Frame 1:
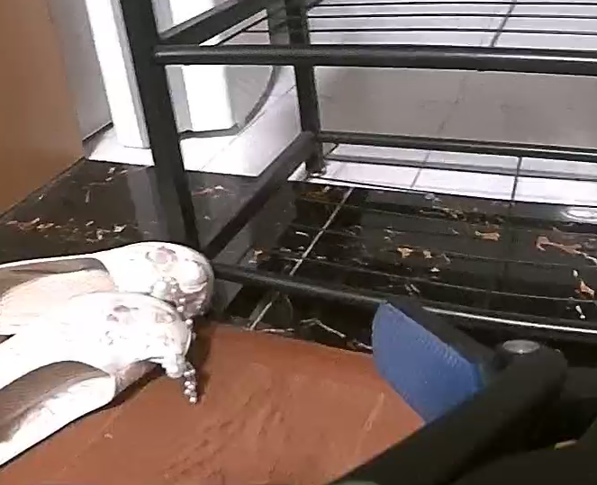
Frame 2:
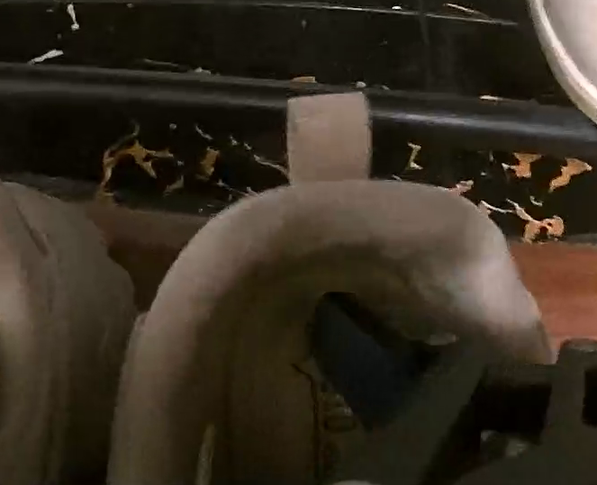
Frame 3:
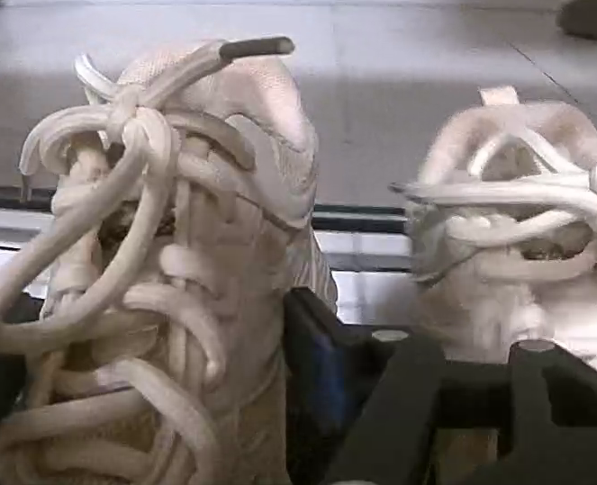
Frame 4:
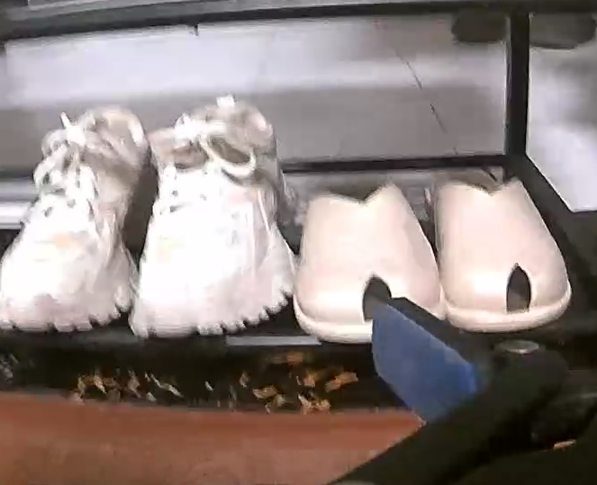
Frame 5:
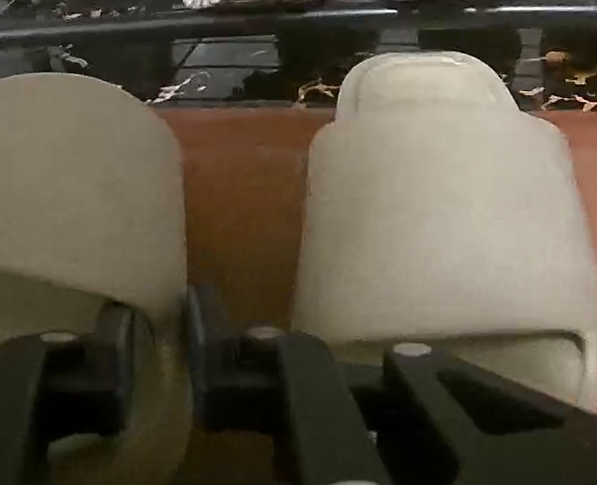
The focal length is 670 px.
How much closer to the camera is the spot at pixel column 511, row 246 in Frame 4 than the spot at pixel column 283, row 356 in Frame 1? 16.5 centimetres
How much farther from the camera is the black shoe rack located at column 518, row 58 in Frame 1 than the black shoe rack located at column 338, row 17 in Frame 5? 7.7 centimetres
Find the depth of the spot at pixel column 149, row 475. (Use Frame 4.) 37.7 centimetres
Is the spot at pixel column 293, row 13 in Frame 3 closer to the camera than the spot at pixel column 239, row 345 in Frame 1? No
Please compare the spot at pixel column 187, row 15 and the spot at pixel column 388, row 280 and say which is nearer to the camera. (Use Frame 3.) The spot at pixel column 388, row 280
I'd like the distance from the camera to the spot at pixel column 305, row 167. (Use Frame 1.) 86.7 centimetres
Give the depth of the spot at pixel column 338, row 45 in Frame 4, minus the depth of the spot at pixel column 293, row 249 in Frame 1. 73.2 centimetres
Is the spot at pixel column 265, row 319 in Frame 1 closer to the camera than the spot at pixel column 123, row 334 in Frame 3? No
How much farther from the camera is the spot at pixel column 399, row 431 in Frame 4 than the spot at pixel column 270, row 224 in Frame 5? 12.3 centimetres
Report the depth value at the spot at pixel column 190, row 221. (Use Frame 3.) 11.8 centimetres
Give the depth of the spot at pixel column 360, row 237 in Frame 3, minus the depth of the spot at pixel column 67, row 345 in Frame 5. 36.0 centimetres
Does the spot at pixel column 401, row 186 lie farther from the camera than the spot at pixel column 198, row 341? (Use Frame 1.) Yes
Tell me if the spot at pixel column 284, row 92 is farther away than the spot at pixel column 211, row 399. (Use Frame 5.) Yes
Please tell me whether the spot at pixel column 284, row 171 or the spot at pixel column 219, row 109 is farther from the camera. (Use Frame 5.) The spot at pixel column 219, row 109
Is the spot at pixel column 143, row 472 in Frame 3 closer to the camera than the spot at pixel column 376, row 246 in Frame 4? Yes
